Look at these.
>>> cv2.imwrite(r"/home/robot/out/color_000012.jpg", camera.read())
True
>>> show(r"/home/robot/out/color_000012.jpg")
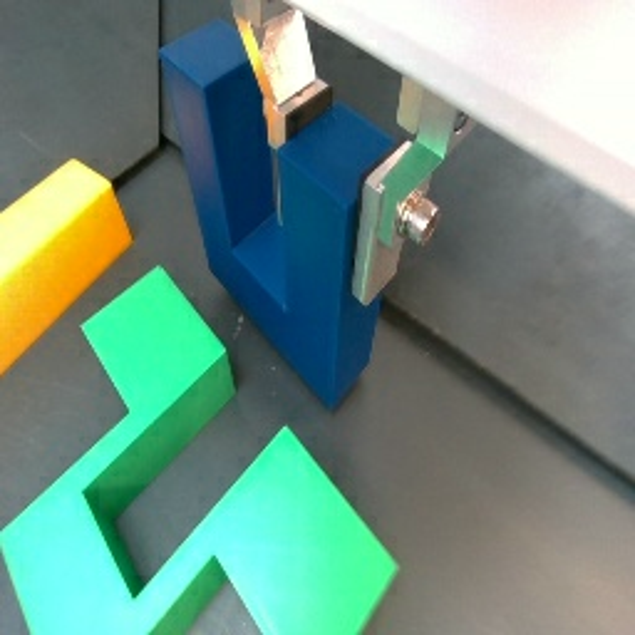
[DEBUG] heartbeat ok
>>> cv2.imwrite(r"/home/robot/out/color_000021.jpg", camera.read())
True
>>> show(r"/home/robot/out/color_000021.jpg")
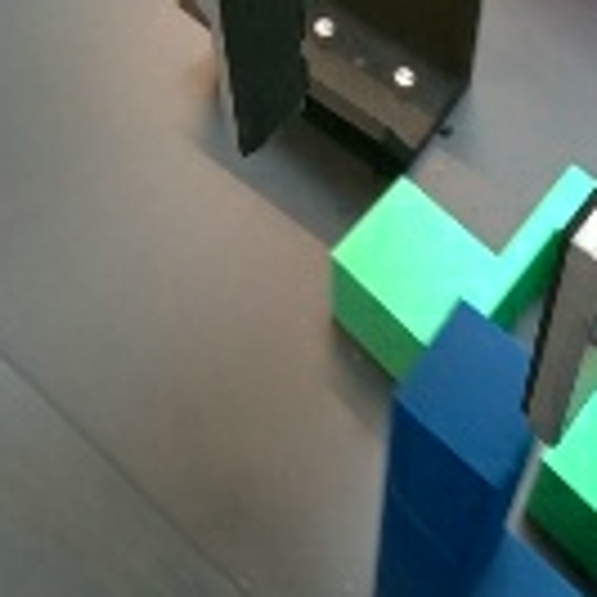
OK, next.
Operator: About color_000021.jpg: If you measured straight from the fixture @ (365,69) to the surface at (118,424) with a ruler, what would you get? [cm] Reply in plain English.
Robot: Somewhere around 18.4 cm.
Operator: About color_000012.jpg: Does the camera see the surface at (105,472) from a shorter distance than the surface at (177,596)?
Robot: no
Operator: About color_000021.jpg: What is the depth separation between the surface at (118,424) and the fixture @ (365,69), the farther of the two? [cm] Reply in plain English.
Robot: Something like 8.2 cm.
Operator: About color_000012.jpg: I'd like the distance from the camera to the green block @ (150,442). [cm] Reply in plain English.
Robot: Estimated at 17.0 cm.
